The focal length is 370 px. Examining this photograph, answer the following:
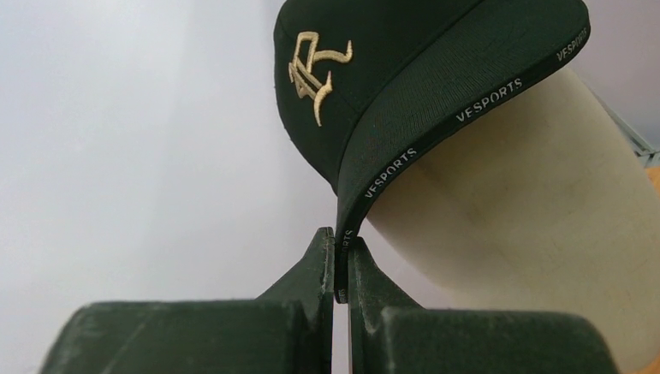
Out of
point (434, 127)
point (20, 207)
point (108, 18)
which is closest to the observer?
point (434, 127)

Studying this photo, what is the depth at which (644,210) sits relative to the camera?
0.535 ft

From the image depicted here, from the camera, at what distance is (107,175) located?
492mm

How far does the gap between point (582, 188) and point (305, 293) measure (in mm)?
146

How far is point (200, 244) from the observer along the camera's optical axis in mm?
502

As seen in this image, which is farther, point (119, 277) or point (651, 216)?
point (119, 277)

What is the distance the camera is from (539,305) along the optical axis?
0.555ft

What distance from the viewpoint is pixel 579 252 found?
162 mm

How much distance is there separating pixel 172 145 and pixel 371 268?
1.568 ft

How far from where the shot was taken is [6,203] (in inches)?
18.26

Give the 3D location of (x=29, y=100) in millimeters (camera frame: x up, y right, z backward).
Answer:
(110, -384, -486)

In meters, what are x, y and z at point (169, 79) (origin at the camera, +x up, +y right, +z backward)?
(0.151, -0.225, -0.527)

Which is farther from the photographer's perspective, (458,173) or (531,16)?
(458,173)

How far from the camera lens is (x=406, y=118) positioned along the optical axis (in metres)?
0.111

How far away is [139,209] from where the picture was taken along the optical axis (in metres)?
0.494

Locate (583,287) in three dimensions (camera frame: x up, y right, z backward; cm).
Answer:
(-4.6, 11.6, -16.2)

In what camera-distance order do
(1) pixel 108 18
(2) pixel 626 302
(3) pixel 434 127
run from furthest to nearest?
1. (1) pixel 108 18
2. (2) pixel 626 302
3. (3) pixel 434 127

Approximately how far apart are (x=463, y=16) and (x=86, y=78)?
53.4cm

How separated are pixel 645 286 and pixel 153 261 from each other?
499 mm

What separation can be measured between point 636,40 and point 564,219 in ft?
1.862

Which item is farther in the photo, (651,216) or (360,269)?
(651,216)

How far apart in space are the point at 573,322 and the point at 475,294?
167 millimetres

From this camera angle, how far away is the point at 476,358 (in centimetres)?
3.1
